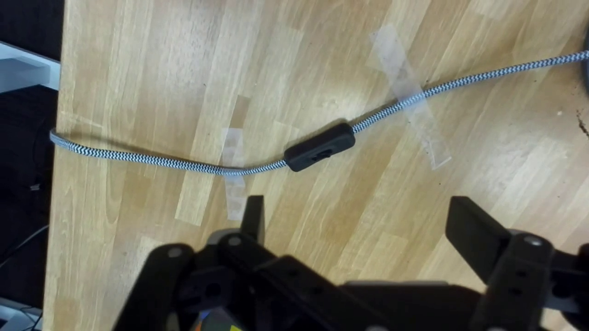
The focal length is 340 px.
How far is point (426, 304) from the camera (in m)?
0.088
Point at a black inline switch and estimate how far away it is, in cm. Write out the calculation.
Location: (334, 140)
Edges: (286, 162), (353, 131)
Apparent span = √((353 - 286)² + (162 - 131)²) = 74 px
Actual span ≈ 5.8 cm
Depth = focal length × actual span / apparent span = 340 × 5.8 / 74 = 26.6 cm
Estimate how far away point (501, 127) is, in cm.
27.2
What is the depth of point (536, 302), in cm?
8.1
